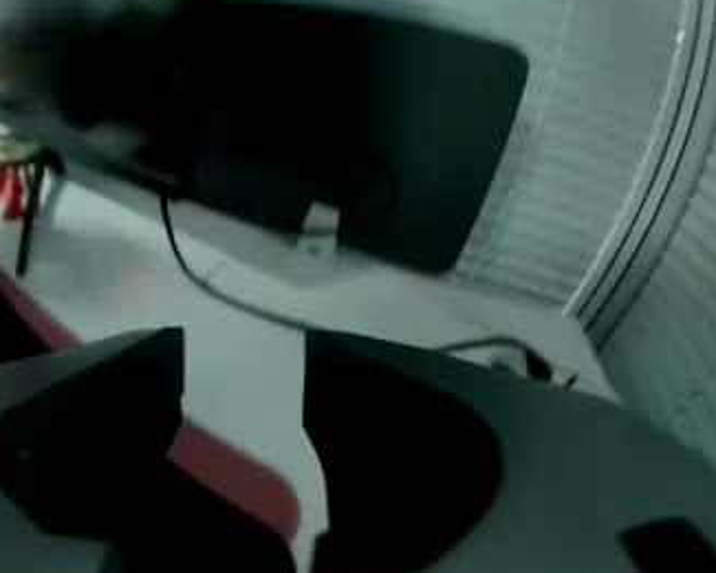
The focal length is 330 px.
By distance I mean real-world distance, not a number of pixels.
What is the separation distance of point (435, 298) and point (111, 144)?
359mm

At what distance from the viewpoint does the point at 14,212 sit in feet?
0.79

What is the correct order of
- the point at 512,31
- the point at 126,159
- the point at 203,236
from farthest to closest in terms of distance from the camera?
the point at 203,236 > the point at 512,31 > the point at 126,159

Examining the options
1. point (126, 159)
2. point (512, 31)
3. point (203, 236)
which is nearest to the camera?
point (126, 159)

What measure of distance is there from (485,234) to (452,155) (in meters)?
0.11

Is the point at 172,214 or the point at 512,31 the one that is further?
the point at 172,214

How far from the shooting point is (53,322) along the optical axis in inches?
8.37

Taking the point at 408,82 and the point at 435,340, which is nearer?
the point at 408,82

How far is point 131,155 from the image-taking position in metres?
0.17

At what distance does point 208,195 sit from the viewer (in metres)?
0.36

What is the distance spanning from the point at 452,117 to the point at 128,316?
335mm

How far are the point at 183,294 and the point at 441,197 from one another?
0.870ft

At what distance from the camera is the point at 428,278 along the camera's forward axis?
410mm

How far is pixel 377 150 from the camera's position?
30.4 cm

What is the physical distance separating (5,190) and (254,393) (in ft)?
1.30

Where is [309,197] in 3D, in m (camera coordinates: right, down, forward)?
(-0.048, -0.093, 0.346)

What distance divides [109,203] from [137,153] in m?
0.22

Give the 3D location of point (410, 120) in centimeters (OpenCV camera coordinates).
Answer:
(5.4, -14.2, 28.1)

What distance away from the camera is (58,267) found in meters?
0.24

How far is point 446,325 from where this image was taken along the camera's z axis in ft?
1.26

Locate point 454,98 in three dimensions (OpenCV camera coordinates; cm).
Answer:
(9.2, -15.1, 26.4)

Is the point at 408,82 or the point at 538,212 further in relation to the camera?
the point at 538,212

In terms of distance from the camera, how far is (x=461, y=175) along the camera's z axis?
31.2 centimetres
